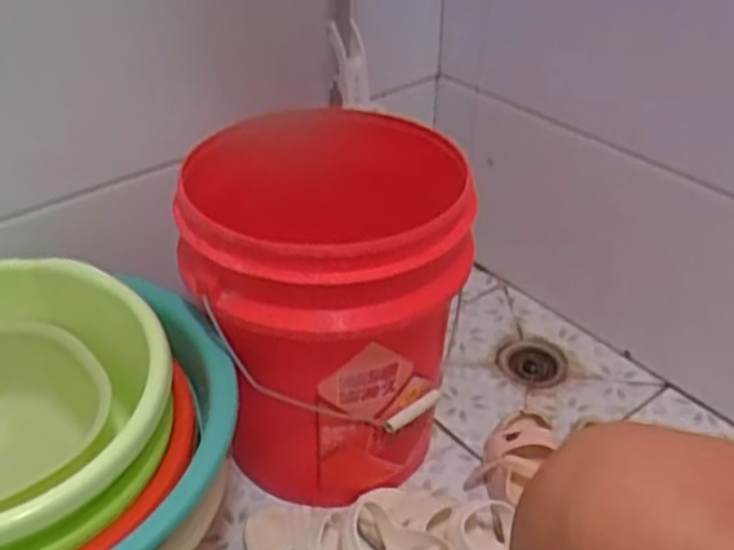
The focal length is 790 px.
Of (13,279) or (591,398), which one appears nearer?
(13,279)

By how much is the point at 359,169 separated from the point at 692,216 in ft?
1.638

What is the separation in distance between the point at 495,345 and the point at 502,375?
0.072 metres

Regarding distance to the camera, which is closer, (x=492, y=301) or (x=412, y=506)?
(x=412, y=506)

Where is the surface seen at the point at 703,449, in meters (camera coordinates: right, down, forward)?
(0.150, 0.078, 0.356)

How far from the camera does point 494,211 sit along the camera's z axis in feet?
4.397

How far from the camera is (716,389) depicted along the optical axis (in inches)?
41.29

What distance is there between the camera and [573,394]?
3.695 ft

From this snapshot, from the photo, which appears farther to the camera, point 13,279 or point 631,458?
point 13,279

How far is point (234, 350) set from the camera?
0.806 metres

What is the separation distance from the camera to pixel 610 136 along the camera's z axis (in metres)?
1.032

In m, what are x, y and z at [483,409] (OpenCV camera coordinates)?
(0.163, 0.188, 1.104)

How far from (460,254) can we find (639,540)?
48.4cm

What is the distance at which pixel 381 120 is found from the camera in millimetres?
937

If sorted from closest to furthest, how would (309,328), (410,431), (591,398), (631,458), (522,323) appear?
(631,458), (309,328), (410,431), (591,398), (522,323)

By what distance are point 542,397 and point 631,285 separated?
0.263m

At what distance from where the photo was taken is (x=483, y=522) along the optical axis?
0.924 meters

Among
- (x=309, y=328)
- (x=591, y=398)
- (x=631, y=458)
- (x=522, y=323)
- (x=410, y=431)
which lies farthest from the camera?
(x=522, y=323)

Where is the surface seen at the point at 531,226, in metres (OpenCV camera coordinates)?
(0.271, -0.080, 1.311)

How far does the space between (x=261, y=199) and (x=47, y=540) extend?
0.427m

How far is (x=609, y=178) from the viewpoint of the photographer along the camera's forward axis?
112.8 cm

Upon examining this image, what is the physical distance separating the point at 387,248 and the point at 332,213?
216 mm

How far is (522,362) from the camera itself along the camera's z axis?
1221mm
